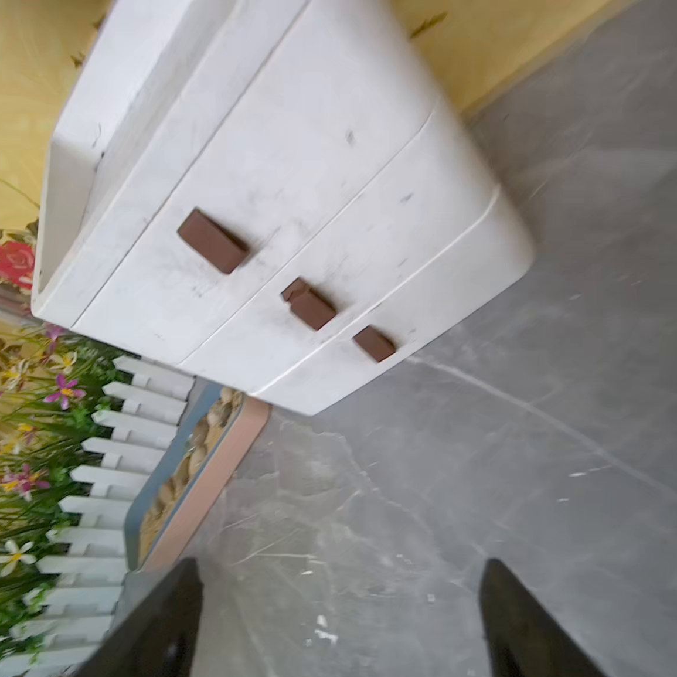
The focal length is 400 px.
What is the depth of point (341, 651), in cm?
30.2
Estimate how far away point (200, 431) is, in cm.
47.6
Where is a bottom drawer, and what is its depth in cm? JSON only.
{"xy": [483, 262], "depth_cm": 28.8}
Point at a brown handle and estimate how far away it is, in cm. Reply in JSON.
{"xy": [213, 242], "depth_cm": 21.4}
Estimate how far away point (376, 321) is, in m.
0.304
